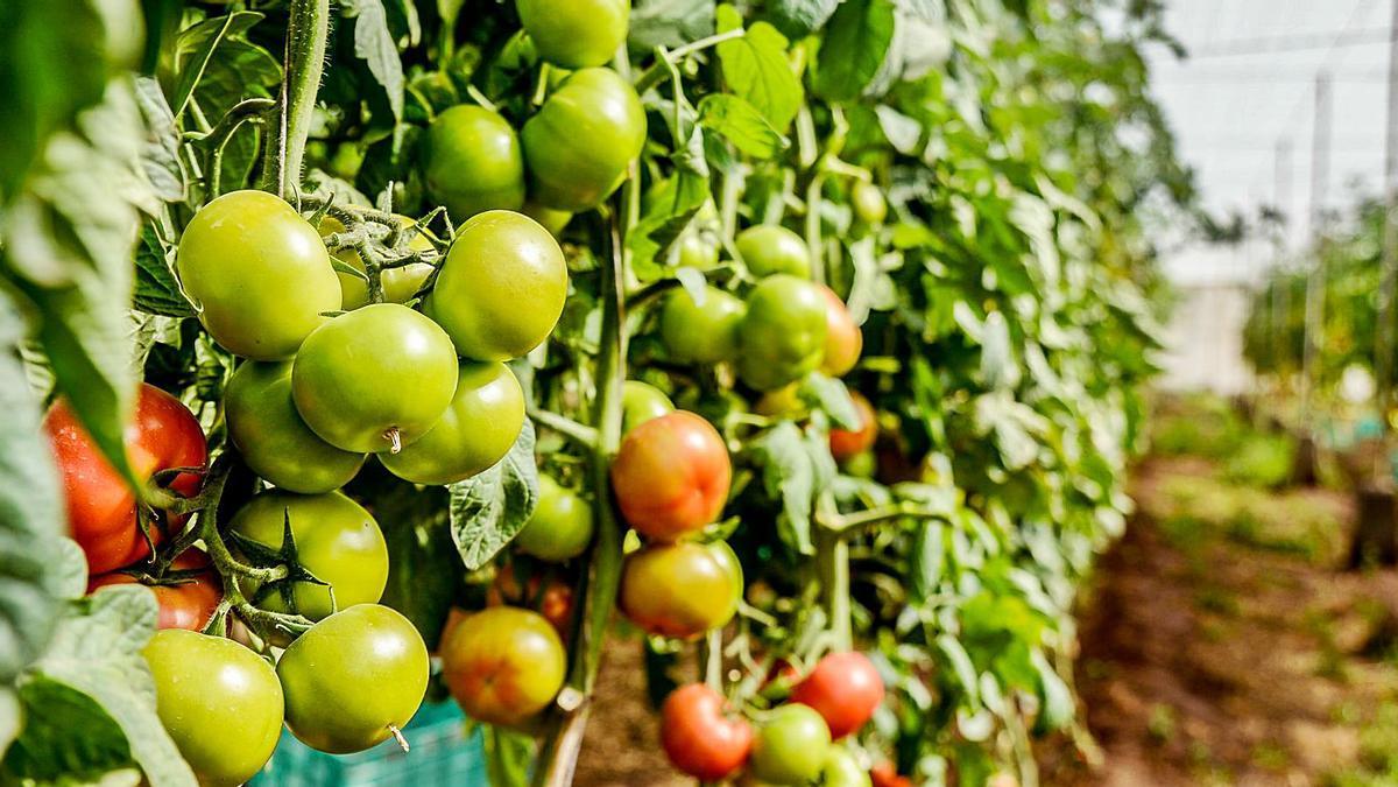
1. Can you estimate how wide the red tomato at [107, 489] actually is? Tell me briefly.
0.066 metres
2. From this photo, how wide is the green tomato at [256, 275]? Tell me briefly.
I'd say 0.065 metres.
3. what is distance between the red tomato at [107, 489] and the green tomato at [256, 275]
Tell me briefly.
0.095 metres
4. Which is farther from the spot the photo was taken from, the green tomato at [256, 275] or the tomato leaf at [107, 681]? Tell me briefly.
The green tomato is further.
